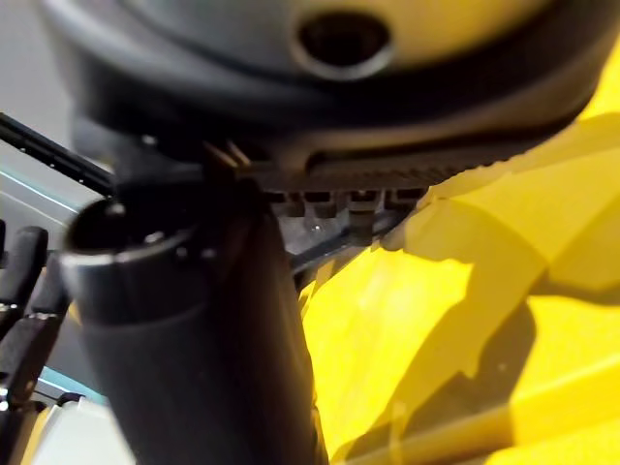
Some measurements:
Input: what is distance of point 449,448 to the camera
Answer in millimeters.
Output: 107
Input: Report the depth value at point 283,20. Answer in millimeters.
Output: 47
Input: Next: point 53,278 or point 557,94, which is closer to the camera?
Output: point 557,94
